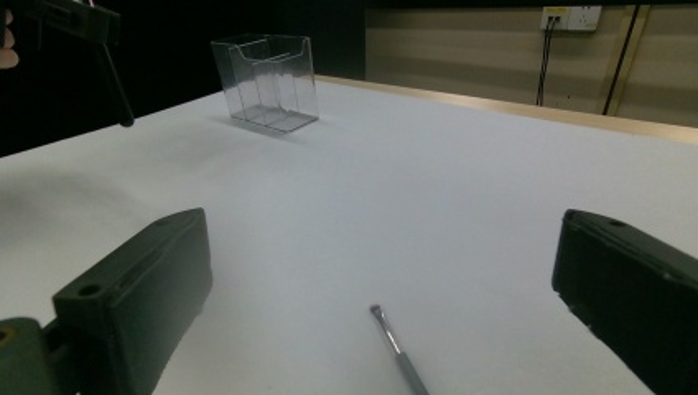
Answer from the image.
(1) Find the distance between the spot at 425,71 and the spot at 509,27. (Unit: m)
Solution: 0.382 metres.
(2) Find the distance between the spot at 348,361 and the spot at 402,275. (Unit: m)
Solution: 0.066 metres.
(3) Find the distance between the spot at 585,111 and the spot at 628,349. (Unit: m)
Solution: 1.541 metres.
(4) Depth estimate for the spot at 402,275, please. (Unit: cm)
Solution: 22.5 centimetres.
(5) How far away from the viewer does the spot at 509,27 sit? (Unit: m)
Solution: 1.331 metres.
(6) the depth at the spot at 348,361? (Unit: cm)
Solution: 17.9 centimetres.
